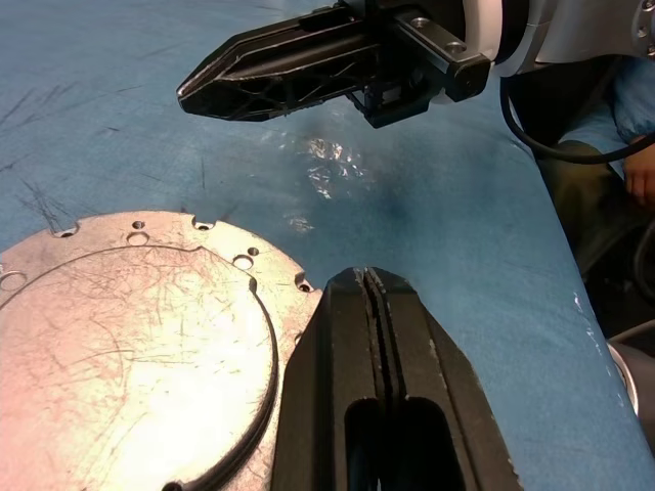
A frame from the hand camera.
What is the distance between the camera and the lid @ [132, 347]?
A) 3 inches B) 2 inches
A)
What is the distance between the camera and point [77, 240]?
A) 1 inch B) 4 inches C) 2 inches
B)
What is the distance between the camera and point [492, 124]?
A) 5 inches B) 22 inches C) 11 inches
C)
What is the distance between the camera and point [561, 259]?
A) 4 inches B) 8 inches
B)
